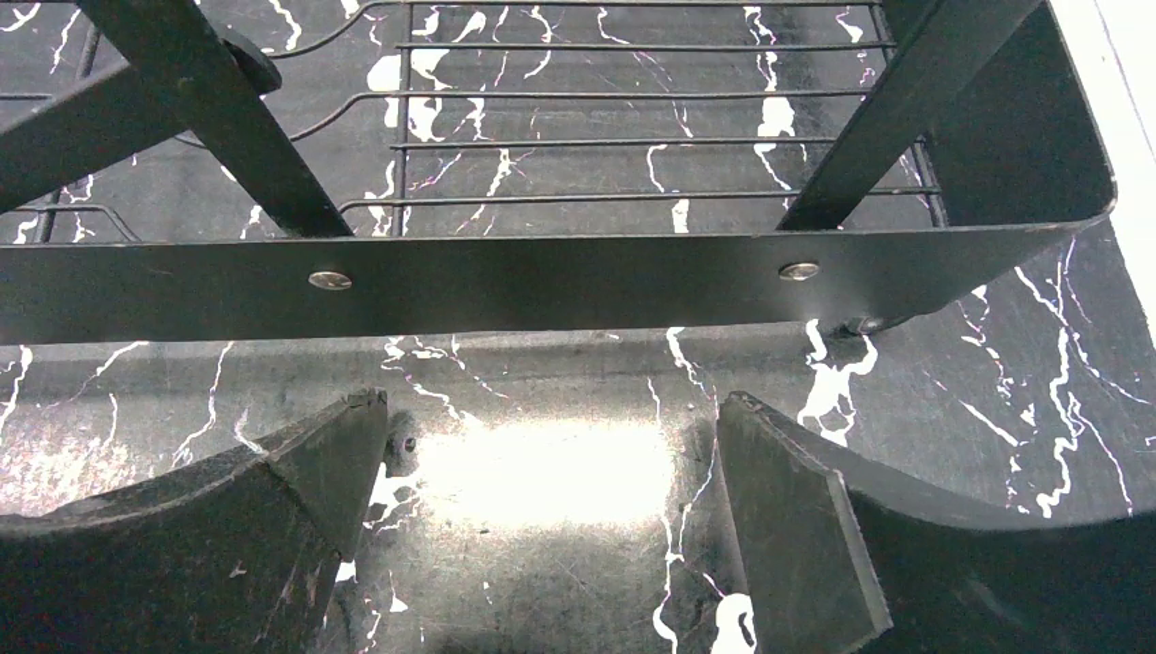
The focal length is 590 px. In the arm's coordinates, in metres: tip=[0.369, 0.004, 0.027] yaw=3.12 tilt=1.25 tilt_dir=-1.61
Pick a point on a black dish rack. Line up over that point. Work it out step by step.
Black dish rack: at (974, 108)
Going straight down, the gripper lands at: (548, 418)
Gap right in the image ≈ 0.110 m
Gap up in the image ≈ 0.069 m
Image right, in the arm's axes = (cos(yaw), sin(yaw)) = (cos(3.12), sin(3.12)) = (-1.000, 0.022)
Image up, in the arm's axes = (-sin(yaw), cos(yaw)) = (-0.022, -1.000)
Move = gap right * image right + gap up * image up = 0.110 * (-1.000, 0.022) + 0.069 * (-0.022, -1.000) = (-0.112, -0.067) m
Target = tip + move = (0.369, 0.004) + (-0.112, -0.067) = (0.257, -0.063) m
Distance to move = sqrt((-0.112)^2 + (-0.067)^2) = 0.131 m
Lined up to begin with (within 0.02 m)? 0.131 >= 0.02, so no
